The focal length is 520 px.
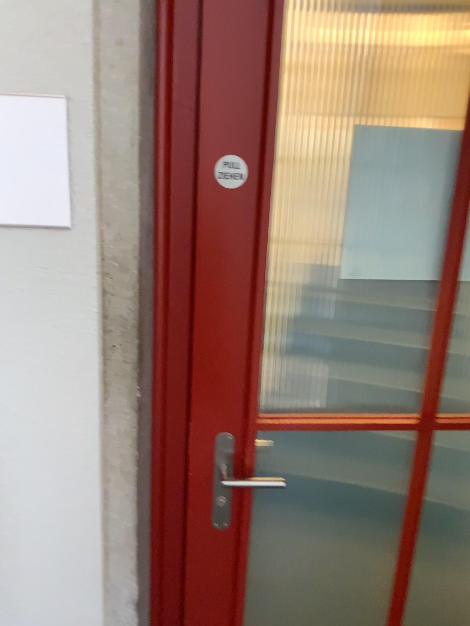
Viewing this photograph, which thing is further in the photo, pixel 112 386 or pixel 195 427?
pixel 195 427

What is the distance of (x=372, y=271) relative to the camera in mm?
1079

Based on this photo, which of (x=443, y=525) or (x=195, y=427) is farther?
(x=443, y=525)

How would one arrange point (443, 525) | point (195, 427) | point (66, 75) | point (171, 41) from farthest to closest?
point (443, 525) > point (195, 427) > point (171, 41) > point (66, 75)

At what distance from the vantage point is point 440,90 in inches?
38.3

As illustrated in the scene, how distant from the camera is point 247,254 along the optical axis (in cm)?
99

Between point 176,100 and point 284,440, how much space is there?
71cm

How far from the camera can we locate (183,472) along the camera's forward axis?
3.68 ft

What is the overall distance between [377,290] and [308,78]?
1.47ft

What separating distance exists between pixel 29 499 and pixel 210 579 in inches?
17.6

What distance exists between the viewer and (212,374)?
106 cm

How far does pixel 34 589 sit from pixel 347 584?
0.71 m

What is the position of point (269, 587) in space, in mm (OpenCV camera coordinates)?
(81, 643, 1187)

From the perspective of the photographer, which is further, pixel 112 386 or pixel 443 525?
pixel 443 525

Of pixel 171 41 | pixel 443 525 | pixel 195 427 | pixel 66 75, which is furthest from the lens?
pixel 443 525

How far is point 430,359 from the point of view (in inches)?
42.7

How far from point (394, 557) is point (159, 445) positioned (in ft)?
2.01

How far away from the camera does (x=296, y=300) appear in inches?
43.1

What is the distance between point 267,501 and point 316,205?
2.13 ft

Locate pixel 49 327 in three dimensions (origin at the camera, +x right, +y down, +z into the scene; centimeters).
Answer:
(-34, 4, 94)

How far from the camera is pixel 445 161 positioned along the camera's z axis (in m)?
1.01

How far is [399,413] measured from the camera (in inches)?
44.4

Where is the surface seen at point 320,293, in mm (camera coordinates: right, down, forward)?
(184, -27, 1103)
